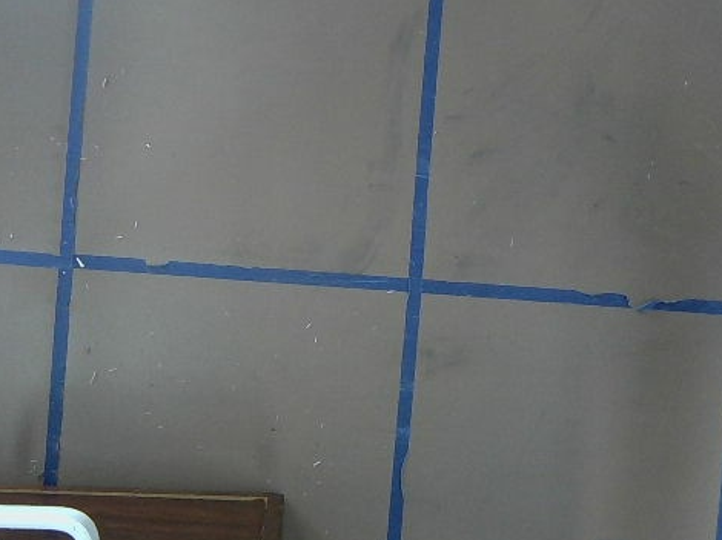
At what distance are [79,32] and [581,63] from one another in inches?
13.77

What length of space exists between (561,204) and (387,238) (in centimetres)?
12.5

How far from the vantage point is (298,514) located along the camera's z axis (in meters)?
0.493

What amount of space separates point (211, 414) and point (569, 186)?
0.980 ft

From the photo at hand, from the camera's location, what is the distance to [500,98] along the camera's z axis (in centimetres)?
51.3

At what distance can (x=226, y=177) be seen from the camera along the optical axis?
0.495 metres

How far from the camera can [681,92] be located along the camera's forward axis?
52.5cm

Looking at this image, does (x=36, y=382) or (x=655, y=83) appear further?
(x=655, y=83)

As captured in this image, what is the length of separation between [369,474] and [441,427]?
6.1 centimetres

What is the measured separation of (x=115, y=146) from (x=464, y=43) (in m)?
0.253

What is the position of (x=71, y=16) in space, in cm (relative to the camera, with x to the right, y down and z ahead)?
(-19.9, -17.5, 48.8)

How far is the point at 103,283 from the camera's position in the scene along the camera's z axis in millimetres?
486

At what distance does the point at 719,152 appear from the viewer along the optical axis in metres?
0.527

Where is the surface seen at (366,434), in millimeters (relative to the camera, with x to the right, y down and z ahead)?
(4, 116, 499)

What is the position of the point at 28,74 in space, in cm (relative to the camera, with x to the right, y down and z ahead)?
(-22.9, -13.5, 48.4)

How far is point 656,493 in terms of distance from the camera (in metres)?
0.517

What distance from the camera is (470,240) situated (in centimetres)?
50.9

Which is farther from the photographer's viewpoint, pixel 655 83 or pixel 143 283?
pixel 655 83

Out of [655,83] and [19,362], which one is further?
[655,83]

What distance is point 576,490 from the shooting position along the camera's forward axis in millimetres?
512

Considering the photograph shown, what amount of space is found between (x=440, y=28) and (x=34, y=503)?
0.427 metres
